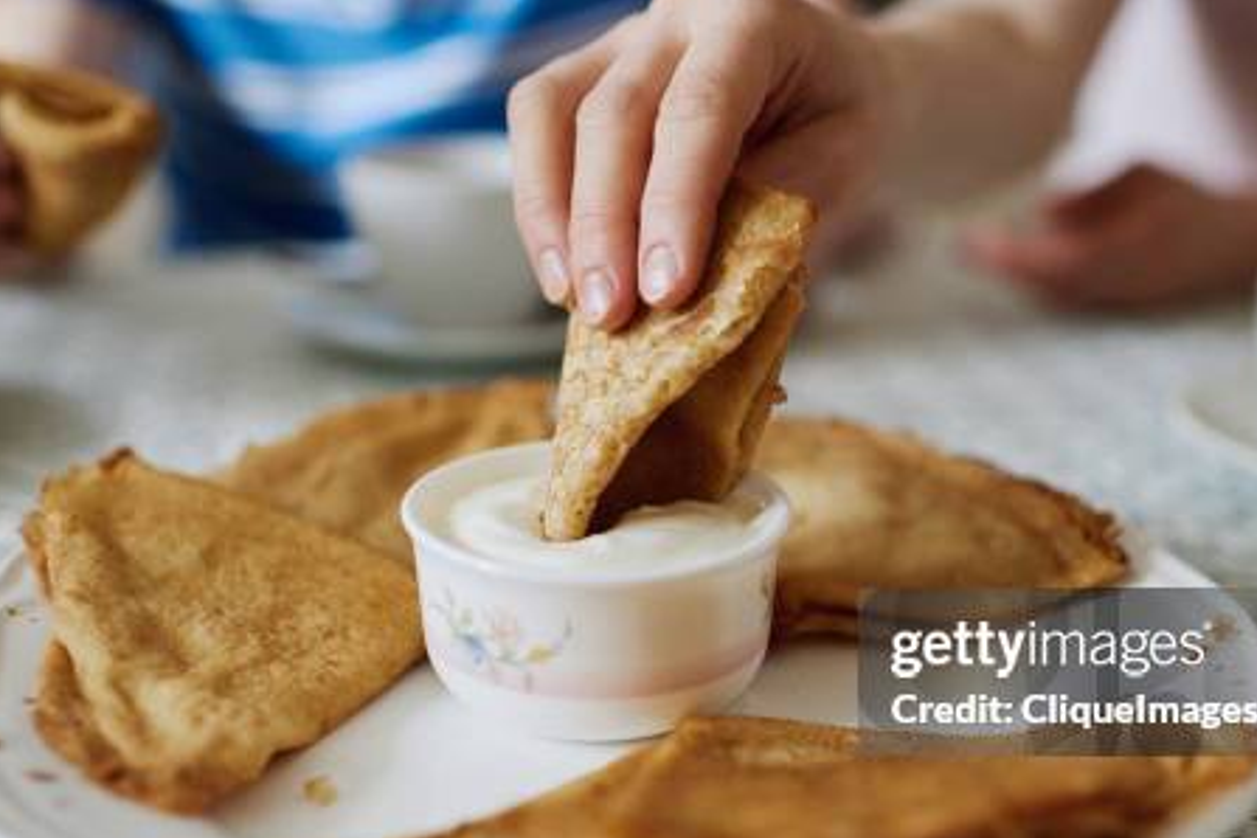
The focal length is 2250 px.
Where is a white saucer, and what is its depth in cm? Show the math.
Location: (409, 336)
Edge pixels: (285, 313), (561, 350)
Size in pixels = sqrt((561 - 285)**2 + (350 - 313)**2) = 278 px
Physical size ~ 9.9 cm
Depth = focal length * physical size / size in pixels = 2250 * 9.9 / 278 = 80.1 cm
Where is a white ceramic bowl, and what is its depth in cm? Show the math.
Location: (589, 620)
Edge pixels: (423, 594), (766, 645)
Size in pixels = sqrt((766 - 423)**2 + (645 - 594)**2) = 347 px
Physical size ~ 7.8 cm
Depth = focal length * physical size / size in pixels = 2250 * 7.8 / 347 = 50.6 cm
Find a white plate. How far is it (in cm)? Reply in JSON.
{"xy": [409, 797], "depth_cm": 49.1}
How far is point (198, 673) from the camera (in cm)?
50.5
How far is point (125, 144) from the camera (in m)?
0.763
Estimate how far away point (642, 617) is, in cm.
50.1
